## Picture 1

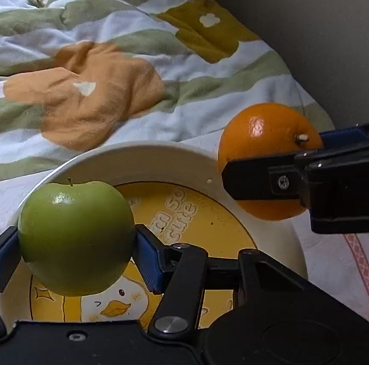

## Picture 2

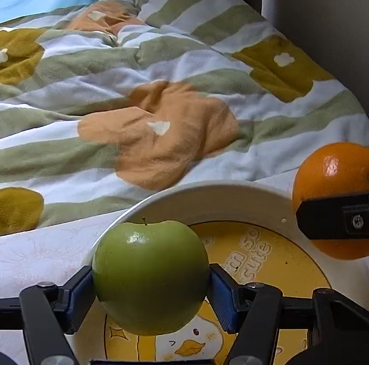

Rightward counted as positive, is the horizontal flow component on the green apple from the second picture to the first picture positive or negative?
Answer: Negative
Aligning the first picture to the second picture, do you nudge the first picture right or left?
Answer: Right
